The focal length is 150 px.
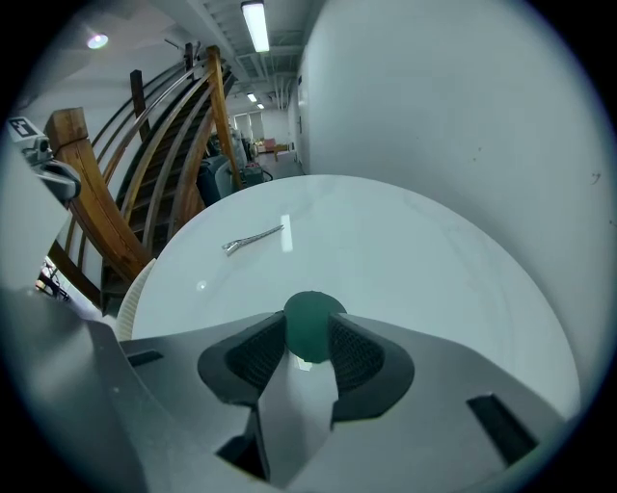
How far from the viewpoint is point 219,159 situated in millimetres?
1459

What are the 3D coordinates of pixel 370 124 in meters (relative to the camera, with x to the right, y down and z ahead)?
(0.289, -0.554, 0.541)

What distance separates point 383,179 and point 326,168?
979mm

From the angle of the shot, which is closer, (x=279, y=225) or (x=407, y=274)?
(x=407, y=274)

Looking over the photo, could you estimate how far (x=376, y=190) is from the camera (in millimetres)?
305

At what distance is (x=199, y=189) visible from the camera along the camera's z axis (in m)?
1.37

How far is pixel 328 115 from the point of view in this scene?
1023 mm

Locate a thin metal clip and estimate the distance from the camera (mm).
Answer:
[253,238], 196 mm

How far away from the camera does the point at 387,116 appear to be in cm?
42.2

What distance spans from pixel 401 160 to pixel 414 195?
0.840 ft

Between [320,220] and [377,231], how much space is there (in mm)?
87

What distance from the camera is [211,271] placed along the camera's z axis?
6.27 inches

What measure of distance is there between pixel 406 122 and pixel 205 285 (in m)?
0.67

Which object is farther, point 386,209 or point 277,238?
point 386,209

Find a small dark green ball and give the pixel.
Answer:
(311,325)

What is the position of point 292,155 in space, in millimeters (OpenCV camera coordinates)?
(-547, -2934, 4449)

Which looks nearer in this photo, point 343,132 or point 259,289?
point 259,289

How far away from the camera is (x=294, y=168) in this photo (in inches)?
135.21

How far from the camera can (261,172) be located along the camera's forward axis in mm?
2254
